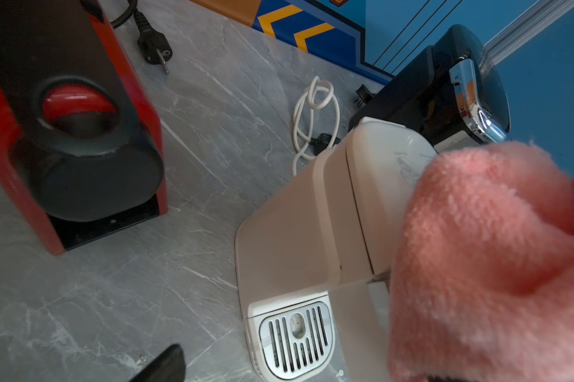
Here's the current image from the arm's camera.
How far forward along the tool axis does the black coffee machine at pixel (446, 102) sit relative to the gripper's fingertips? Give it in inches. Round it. approx. 13 inches
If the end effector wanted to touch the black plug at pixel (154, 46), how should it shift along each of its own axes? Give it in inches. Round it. 8 inches left, 5 inches up, 13 inches forward
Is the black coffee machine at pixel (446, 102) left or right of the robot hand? right
